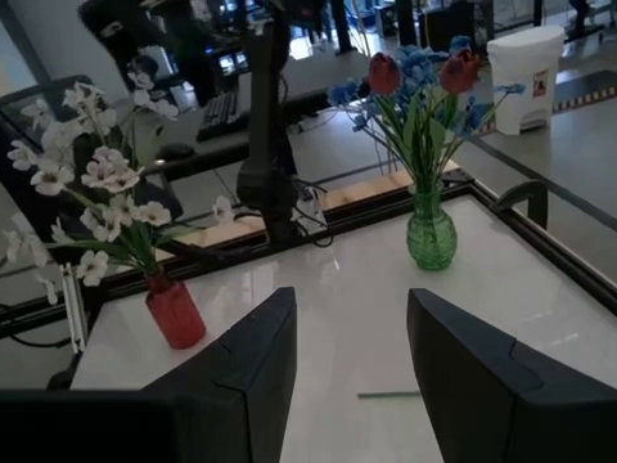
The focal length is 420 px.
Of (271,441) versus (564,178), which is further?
(564,178)

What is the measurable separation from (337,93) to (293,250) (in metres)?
0.313

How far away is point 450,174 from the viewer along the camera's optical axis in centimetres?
83.4

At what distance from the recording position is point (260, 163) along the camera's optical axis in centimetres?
69.5

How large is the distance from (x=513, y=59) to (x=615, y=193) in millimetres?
1141

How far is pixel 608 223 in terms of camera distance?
1931 mm

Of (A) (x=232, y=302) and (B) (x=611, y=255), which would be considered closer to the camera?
(A) (x=232, y=302)

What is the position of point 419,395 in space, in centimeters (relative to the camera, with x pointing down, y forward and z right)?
(18.6, 46.3, 12.6)

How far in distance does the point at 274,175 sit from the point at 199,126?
73.7 centimetres

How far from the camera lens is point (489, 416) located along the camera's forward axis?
64 millimetres

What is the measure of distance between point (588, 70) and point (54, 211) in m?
4.457

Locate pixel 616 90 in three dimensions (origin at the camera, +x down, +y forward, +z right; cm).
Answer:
(-111.3, 317.7, 243.3)

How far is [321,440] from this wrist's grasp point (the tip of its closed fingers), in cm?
39.7

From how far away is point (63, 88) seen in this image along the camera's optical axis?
1919 millimetres

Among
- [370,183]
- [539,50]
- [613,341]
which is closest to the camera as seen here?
[613,341]

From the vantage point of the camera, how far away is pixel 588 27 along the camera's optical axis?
448.6cm

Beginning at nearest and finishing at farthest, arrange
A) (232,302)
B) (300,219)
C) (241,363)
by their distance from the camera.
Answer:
(241,363), (232,302), (300,219)

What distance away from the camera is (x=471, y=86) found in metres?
0.423

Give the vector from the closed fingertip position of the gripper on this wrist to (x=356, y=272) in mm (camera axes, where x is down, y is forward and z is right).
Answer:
(48, 567, 67)

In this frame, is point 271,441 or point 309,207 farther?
point 309,207

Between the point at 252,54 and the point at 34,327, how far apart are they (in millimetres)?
637

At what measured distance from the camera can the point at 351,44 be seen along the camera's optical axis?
1605 millimetres

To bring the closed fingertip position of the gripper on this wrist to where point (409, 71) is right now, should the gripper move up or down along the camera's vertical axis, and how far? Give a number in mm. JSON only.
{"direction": "up", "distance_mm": 207}

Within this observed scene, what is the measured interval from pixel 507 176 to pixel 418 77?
231.7cm

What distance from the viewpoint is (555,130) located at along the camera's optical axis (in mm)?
2871

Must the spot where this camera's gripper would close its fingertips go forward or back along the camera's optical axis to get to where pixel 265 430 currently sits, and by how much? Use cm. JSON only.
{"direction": "back", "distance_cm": 4.0}

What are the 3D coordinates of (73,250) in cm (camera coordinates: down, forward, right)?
(3.2, 71.1, -40.2)
